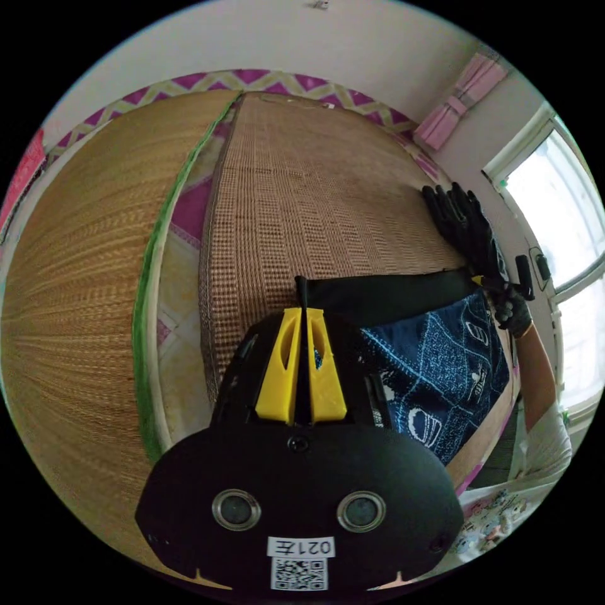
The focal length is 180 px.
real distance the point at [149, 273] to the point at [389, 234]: 42 centimeters
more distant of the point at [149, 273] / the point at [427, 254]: the point at [427, 254]
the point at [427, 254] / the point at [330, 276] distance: 30 centimeters
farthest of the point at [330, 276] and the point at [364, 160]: the point at [364, 160]
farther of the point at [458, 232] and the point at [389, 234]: the point at [458, 232]
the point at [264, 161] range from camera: 30 centimeters
